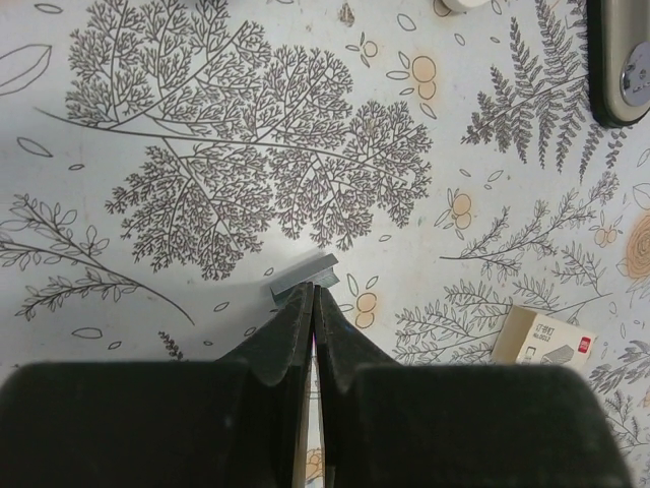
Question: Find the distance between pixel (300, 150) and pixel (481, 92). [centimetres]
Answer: 8.5 cm

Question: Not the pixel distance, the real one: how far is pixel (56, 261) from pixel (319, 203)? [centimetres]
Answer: 8.8 cm

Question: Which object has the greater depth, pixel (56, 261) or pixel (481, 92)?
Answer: Pixel (481, 92)

